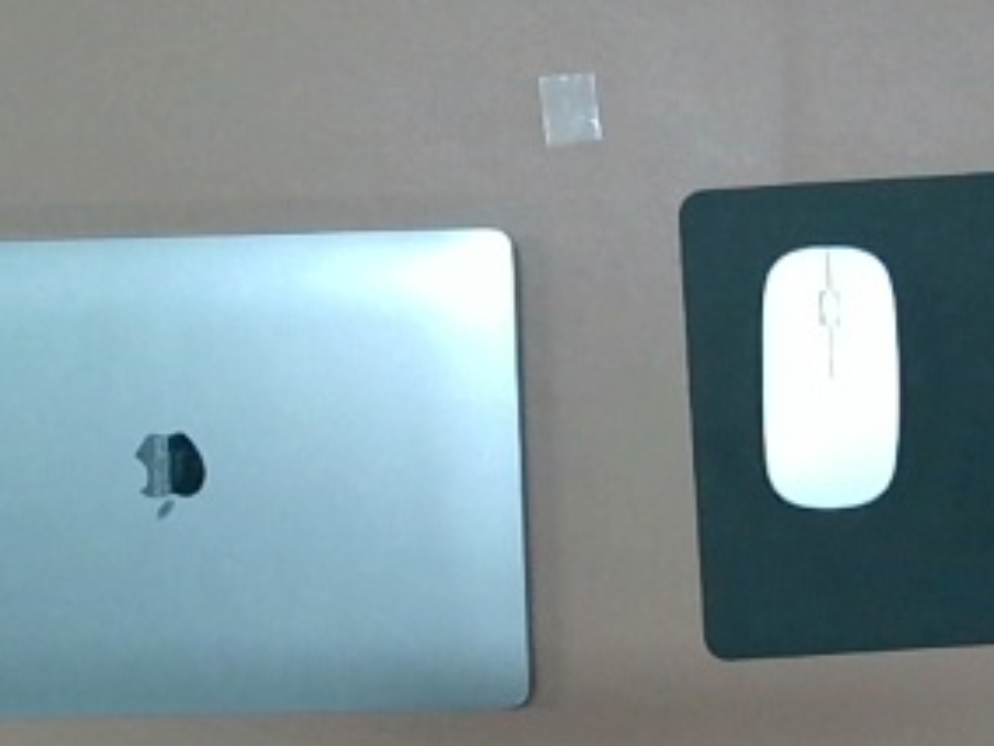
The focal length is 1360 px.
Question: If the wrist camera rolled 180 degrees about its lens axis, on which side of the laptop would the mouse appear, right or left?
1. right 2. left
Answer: 2

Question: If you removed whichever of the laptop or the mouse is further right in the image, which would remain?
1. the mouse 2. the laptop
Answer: 2

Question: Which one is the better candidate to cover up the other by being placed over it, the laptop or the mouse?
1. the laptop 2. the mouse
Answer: 1

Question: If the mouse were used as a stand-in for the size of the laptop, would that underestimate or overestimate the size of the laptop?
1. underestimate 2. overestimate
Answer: 1

